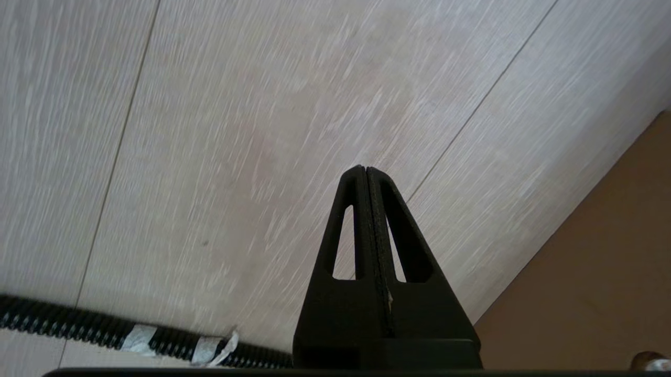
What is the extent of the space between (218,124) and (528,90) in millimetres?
205

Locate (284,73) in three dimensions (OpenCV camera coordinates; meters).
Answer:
(-0.027, -0.070, 0.202)

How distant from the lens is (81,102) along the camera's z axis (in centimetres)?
19.5

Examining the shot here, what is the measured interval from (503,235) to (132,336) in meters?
0.33

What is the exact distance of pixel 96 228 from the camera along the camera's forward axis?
24.1cm

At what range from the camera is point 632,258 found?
0.813 feet

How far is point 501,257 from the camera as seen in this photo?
32.1 centimetres

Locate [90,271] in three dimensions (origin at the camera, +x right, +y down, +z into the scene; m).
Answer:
(-0.183, 0.060, 0.262)

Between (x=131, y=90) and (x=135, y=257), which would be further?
(x=135, y=257)

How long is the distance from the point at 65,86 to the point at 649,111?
38.7cm

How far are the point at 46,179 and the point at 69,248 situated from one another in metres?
0.06

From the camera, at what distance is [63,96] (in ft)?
0.63

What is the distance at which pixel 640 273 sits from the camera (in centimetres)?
24.2

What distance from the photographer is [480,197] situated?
276 mm

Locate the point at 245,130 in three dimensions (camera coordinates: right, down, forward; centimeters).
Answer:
(-5.4, -4.0, 21.8)

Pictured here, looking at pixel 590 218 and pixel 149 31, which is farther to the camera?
pixel 590 218

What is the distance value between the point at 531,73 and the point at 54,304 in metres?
0.39

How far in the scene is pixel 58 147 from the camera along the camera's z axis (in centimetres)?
20.7

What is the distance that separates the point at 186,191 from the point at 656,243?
12.91 inches

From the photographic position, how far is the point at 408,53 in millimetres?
206
